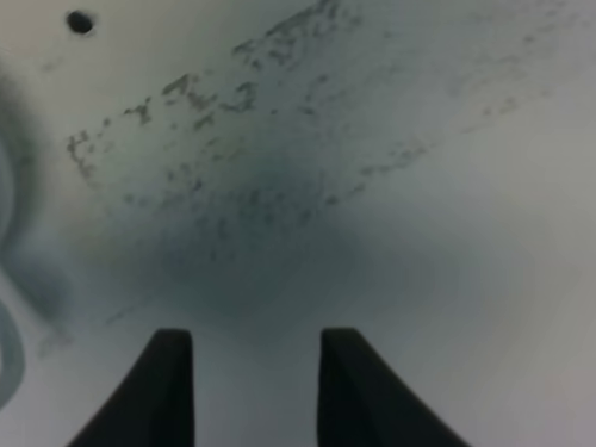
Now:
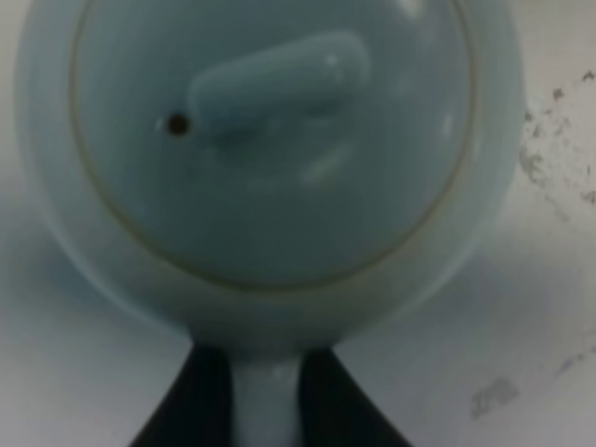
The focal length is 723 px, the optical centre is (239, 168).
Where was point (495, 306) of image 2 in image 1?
[44, 278]
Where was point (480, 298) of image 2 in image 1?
[33, 271]
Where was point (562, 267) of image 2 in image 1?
[96, 250]
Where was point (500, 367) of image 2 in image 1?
[44, 326]
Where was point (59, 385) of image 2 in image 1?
out of view
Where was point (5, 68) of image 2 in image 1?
out of view
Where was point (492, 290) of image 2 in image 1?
[43, 265]
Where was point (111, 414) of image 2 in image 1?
out of view
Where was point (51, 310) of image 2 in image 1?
out of view
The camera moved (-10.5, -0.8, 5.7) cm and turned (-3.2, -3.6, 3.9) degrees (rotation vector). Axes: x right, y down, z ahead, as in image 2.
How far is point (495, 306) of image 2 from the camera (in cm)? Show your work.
Same point in image 1: (44, 278)
Lens distortion: small
Without the rotation = (44, 278) rotated by (3.2, 3.6, -3.9) degrees = (100, 247)
Shift in x = 100 - 495 = -395 px
Pixels from centre = 100 - 239 = -139 px
Depth = (focal length * move right - pixels from centre * move ahead) / shift = (723 * (-10.5) - (-139) * 5.7) / (-395) = (-7591.5 - (-792.3)) / (-395) = -6799.2 / (-395) = 17.2 cm
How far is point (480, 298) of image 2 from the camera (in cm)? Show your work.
Same point in image 1: (33, 271)
Lens distortion: small
Without the rotation = (33, 271) rotated by (3.2, 3.6, -3.9) degrees = (88, 241)
Shift in x = 88 - 480 = -392 px
Pixels from centre = 88 - 239 = -151 px
Depth = (focal length * move right - pixels from centre * move ahead) / shift = (723 * (-10.5) - (-151) * 5.7) / (-392) = (-7591.5 - (-860.7)) / (-392) = -6730.8 / (-392) = 17.2 cm
